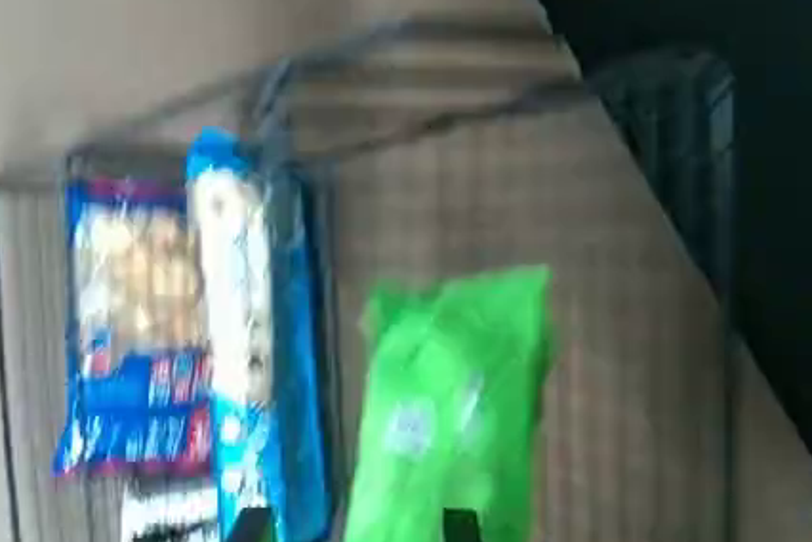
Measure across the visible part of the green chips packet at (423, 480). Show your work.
True span ≈ 5.5 cm
Endpoints: (354, 473), (530, 491)
Span in pixels = sqrt((530 - 354)^2 + (491 - 473)^2) = 177 px
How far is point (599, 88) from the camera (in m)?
0.700
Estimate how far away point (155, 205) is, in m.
0.492
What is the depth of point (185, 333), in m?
0.499
